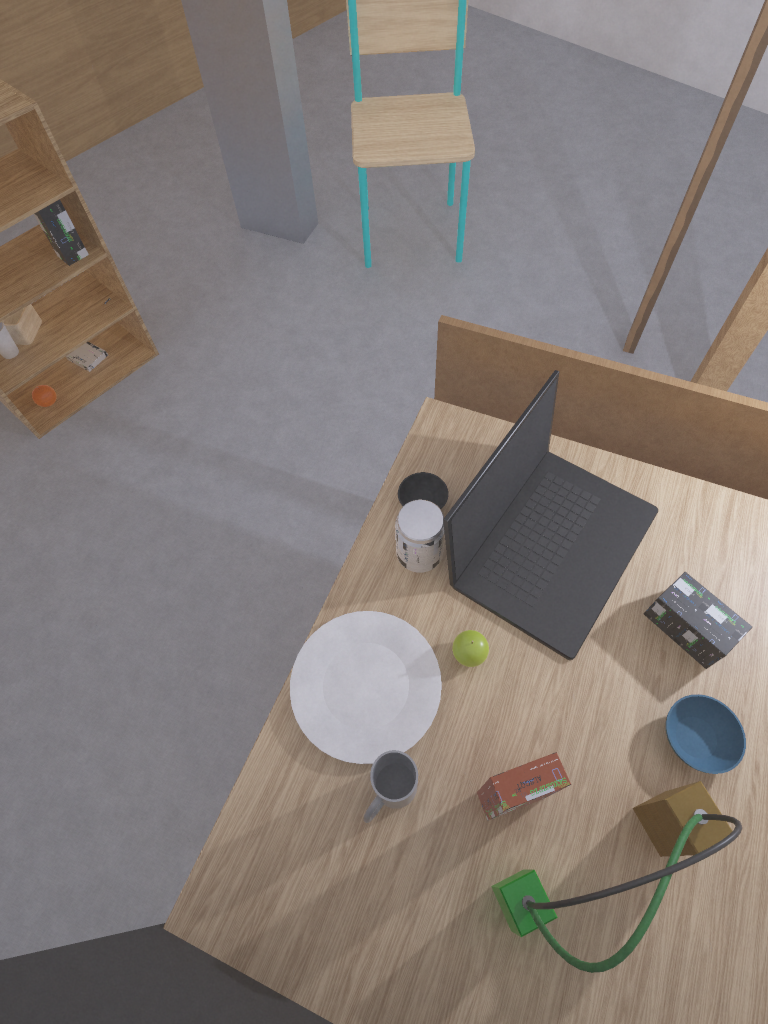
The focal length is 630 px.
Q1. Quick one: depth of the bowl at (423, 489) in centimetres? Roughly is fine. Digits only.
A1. 122

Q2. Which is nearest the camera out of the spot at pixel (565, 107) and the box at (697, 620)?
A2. box at (697, 620)

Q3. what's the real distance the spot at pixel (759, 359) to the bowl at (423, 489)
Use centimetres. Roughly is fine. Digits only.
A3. 177

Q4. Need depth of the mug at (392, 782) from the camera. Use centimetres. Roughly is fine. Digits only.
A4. 96

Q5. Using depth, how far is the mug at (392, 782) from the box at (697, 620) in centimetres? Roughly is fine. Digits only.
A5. 54

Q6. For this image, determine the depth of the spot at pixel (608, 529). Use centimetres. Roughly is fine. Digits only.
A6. 115

